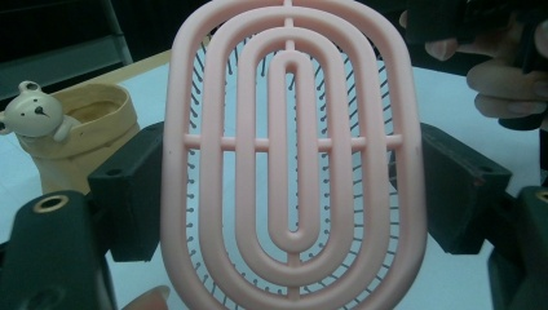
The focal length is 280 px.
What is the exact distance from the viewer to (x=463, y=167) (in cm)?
7.1

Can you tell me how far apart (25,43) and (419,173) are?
1.783m

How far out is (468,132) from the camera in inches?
11.78

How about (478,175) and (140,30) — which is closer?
(478,175)

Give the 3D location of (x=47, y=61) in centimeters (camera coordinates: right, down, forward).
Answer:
(-111.8, -46.4, 137.3)

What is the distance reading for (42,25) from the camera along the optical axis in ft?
4.317

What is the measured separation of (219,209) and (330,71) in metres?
0.051

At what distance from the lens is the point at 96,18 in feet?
4.732

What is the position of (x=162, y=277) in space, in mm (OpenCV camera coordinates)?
(-73, 80, 183)

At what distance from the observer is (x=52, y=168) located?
0.189 m

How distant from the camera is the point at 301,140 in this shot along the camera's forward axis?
7.8 cm

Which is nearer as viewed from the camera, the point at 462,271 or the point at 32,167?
the point at 462,271

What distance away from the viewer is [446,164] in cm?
7.7

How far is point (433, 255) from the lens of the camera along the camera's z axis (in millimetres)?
195

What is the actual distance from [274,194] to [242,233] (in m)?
0.014

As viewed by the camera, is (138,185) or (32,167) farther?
(32,167)

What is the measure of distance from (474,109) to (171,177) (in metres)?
0.376
